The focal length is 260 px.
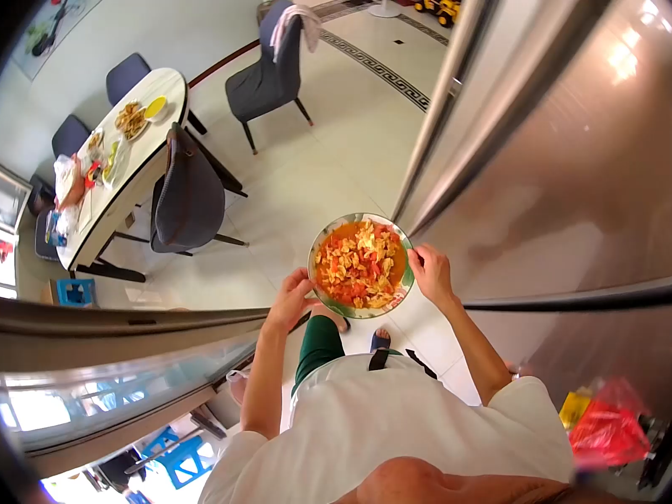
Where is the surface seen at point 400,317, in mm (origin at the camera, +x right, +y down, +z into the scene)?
(390, 405, 1517)

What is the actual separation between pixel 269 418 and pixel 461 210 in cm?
167.4

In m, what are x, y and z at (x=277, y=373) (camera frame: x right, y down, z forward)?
(-0.109, 0.220, 0.426)

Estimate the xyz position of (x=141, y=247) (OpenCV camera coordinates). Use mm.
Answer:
(-1538, -20, 1611)

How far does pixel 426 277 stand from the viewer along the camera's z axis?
44.0 cm

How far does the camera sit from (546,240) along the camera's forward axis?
1.05 metres

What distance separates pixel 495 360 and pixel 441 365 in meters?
1.20

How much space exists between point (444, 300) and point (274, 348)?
0.32 meters

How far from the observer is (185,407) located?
125.5 cm

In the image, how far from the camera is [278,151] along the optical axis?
1723 mm

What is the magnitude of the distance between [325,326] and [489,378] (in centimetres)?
54.6

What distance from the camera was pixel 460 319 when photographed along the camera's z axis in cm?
41.8

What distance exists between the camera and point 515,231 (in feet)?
3.84

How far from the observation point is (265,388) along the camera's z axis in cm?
39.8

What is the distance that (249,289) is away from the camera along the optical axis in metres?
1.76

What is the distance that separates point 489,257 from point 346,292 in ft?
4.59

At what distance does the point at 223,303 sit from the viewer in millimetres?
1783

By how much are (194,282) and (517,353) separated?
7.740 feet
